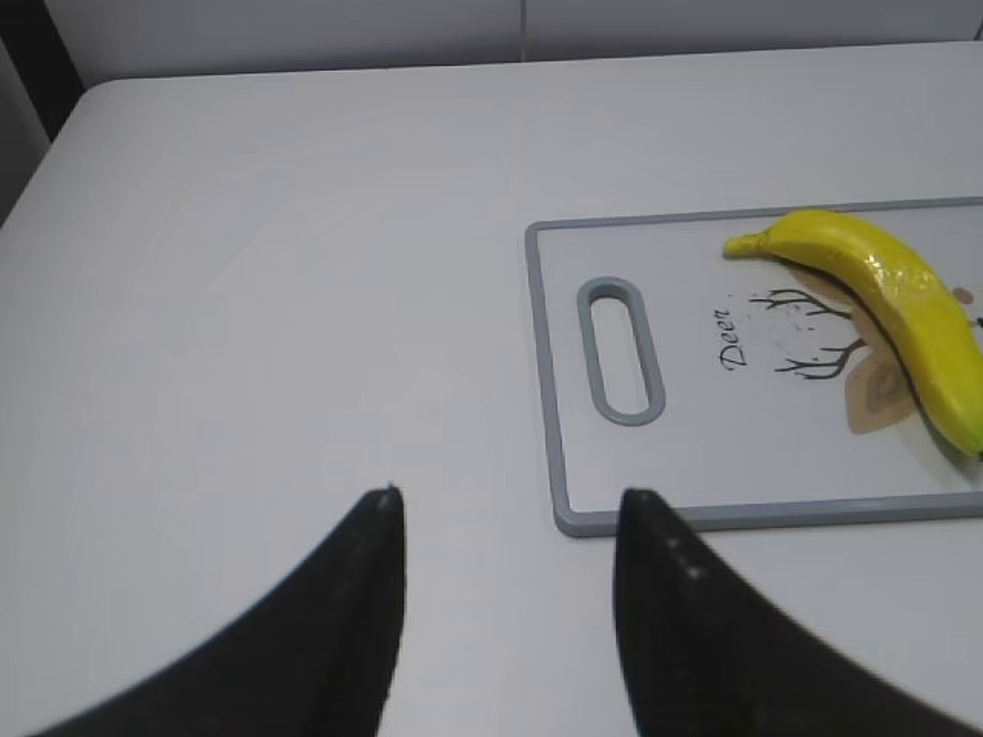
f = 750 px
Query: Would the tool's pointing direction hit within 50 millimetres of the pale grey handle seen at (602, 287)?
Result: no
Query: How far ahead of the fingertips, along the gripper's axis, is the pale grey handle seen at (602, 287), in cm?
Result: roughly 35.8 centimetres
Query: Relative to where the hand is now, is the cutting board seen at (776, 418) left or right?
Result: right
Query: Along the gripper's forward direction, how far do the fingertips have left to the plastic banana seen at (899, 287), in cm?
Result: roughly 30.8 centimetres
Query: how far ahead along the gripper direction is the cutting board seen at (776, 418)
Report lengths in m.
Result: roughly 0.266 metres
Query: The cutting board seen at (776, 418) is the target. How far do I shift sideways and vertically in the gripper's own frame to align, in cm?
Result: right 14.6 centimetres; down 10.5 centimetres
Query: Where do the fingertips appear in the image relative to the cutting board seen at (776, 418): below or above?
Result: below
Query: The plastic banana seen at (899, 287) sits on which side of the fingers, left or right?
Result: right
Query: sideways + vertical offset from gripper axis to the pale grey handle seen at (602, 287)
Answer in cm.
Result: right 6.3 centimetres; down 6.0 centimetres
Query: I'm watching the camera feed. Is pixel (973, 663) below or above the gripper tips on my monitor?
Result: below
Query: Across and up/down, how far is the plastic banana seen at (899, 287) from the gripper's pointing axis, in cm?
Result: right 22.1 centimetres; down 4.5 centimetres
